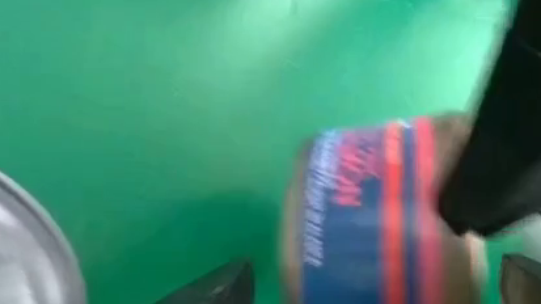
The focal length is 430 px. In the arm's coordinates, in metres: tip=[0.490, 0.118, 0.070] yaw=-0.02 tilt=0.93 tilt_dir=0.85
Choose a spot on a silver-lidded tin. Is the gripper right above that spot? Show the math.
Silver-lidded tin: at (0, 300)
Where the gripper would land: (373, 276)
Error right in the image: about -0.073 m
Error up in the image: about -0.008 m
Image right, in the arm's axes = (cos(yaw), sin(yaw)) = (cos(-0.02), sin(-0.02)) = (1.000, -0.020)
Image up, in the arm's axes = (-sin(yaw), cos(yaw)) = (0.020, 1.000)
Move = error right * image right + error up * image up = -0.073 * (1.000, -0.020) + (-0.008) * (0.020, 1.000) = (-0.073, -0.007) m
Target = tip + move = (0.490, 0.118) + (-0.073, -0.007) = (0.417, 0.111) m
Distance to move = sqrt((-0.073)^2 + (-0.007)^2) = 0.073 m
Lined up (within 0.02 m)? 0.073 >= 0.02, so no
